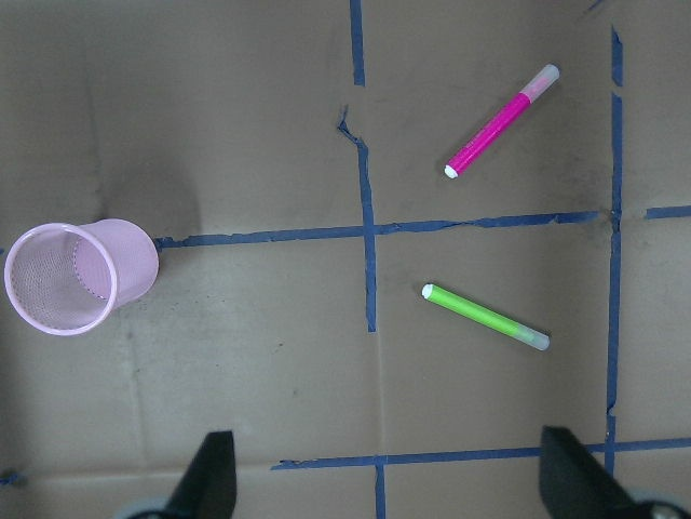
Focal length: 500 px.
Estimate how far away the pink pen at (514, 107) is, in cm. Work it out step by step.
Actual span ≈ 13.7 cm
Edge pixels: (446, 175), (556, 67)
Apparent span = sqrt((556 - 446)^2 + (175 - 67)^2) = 154 px
Depth = focal length * actual span / apparent span = 500 * 13.7 / 154 = 44.5 cm
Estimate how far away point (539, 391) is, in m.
0.503
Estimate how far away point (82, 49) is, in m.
0.454
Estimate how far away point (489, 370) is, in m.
0.499
